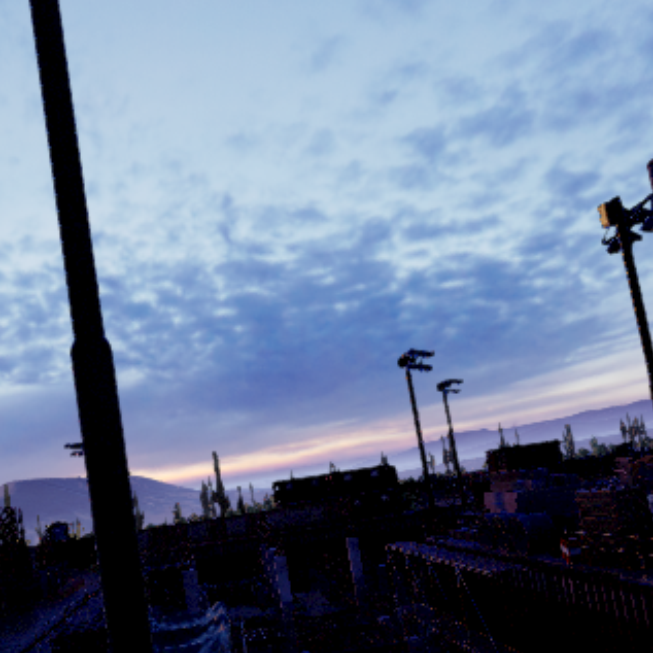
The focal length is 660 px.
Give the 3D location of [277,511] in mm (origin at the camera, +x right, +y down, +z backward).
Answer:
(-5254, 19142, -65279)

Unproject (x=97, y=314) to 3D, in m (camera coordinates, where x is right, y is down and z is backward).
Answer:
(-1.87, -0.09, -5.18)

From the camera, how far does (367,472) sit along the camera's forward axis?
232 ft

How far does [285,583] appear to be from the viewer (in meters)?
33.5

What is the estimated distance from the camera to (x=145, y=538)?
62.2 m

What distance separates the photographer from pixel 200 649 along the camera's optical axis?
37.3 ft

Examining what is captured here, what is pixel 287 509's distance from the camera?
65.5 metres

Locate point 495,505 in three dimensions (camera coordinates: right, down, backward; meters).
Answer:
(9.06, 10.31, -38.07)

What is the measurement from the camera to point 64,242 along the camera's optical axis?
5258mm

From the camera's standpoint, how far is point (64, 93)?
18.3 ft

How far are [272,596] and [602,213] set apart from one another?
27634 millimetres

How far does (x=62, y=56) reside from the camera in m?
5.70

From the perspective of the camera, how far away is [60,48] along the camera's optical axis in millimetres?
5704
